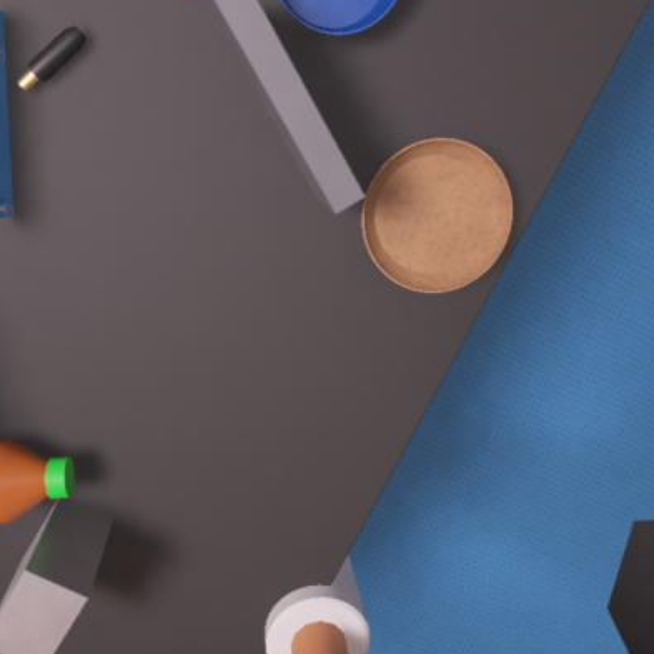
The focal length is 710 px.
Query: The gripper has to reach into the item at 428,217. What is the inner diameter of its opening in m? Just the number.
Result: 0.11
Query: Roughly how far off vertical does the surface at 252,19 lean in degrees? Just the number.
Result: 90
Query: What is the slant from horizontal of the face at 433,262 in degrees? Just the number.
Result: 0
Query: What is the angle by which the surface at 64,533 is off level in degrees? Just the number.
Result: 90
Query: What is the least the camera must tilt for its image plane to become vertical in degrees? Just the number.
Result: 73
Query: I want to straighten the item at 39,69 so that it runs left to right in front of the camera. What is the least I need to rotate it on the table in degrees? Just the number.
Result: 40
